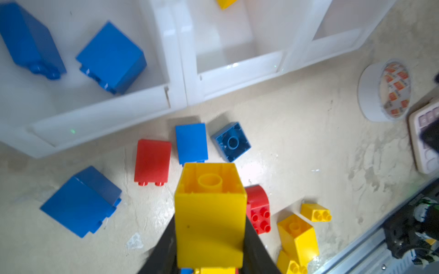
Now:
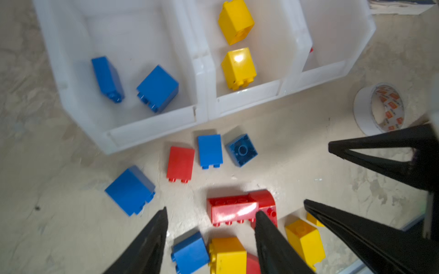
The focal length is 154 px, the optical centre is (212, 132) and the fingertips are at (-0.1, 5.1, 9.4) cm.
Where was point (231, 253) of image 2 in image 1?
[215, 268]
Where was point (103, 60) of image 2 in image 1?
[14, 10]
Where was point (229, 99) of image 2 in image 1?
[216, 76]
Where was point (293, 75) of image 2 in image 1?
[301, 44]
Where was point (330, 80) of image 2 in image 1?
[341, 53]
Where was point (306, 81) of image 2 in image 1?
[314, 54]
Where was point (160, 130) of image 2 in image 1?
[120, 120]
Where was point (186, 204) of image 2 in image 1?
[163, 209]
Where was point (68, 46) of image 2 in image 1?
out of view
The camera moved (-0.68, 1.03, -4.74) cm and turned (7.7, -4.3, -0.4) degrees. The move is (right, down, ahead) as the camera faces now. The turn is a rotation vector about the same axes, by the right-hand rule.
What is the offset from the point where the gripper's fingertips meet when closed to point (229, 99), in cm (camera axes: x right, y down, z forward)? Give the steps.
Same point in image 1: (216, 76)
Lens distortion: small
Without the rotation = (216, 76) rotated by (-7.7, 4.3, 0.4) degrees = (228, 98)
Disparity in x = 228 - 229 = -1 px, too small to triangulate
Depth by eye ~ 18.7 cm
Right of the camera ~ 2.1 cm
Down from the camera ~ -3.8 cm
From the fingertips = (right, down, depth) - fingertips = (2.1, -3.8, 18.7) - (-0.1, 5.1, 9.4) = (2.2, -8.9, 9.3) cm
Is that point where the fingertips would close? no
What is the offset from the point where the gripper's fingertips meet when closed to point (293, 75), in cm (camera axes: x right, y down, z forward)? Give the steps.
Same point in image 1: (301, 44)
Lens distortion: small
Without the rotation = (301, 44) rotated by (-7.7, 4.3, 0.4) degrees = (311, 67)
Disparity in x = 311 - 293 = 18 px
Pixels from centre = 311 - 212 = 99 px
Depth = (focal length * move right - pixels from centre * move ahead) / disparity = (154 * (-0.68) - 99 * (-4.74)) / 18 = (-104.72 - (-469.26)) / 18 = 364.54 / 18 = 20.3 cm
Right of the camera ~ 10.8 cm
Down from the camera ~ -7.0 cm
From the fingertips = (right, down, depth) - fingertips = (10.8, -7.0, 20.3) - (-0.1, 5.1, 9.4) = (10.9, -12.1, 10.9) cm
Is that point where the fingertips would close? no
